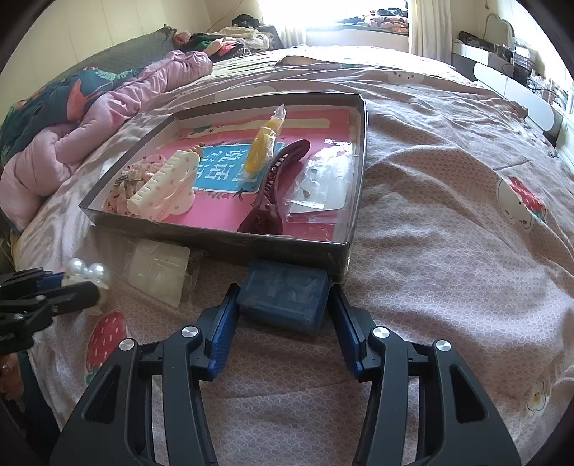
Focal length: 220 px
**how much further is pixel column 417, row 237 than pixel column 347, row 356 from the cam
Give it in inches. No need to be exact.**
About 2 inches

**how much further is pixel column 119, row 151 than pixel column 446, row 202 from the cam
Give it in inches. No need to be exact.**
About 9 inches

